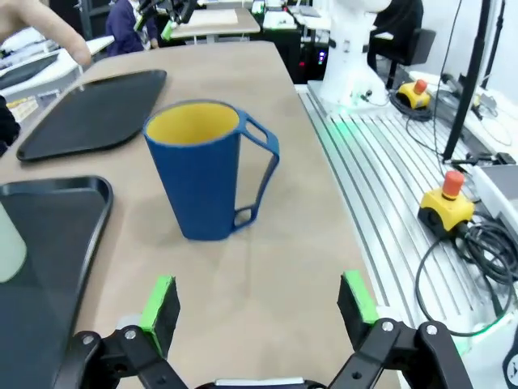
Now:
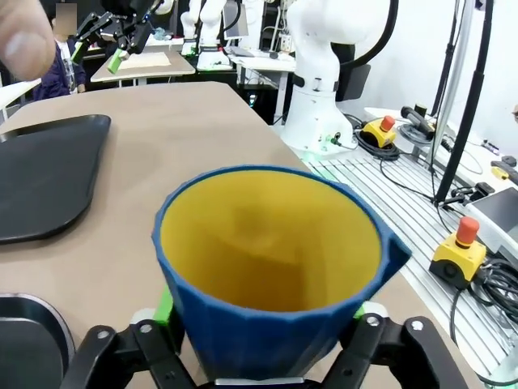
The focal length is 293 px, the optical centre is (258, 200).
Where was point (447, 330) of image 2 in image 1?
[414, 270]
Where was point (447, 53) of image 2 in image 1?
[497, 25]
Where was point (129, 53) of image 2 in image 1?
[178, 24]
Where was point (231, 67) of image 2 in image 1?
[295, 26]
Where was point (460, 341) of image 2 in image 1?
[423, 280]
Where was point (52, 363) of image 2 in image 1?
[97, 210]
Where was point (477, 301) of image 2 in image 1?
[458, 255]
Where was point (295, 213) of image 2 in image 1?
[213, 120]
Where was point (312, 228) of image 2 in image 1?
[219, 127]
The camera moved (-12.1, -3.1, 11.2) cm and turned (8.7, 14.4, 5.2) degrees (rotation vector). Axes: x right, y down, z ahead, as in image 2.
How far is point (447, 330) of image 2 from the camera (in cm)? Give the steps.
Match in image 1: (414, 270)
Lens distortion: too large to triangulate
Depth: about 33.4 cm
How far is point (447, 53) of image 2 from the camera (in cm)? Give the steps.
Match in image 1: (497, 25)
Lens distortion: too large to triangulate
Depth: about 103.5 cm
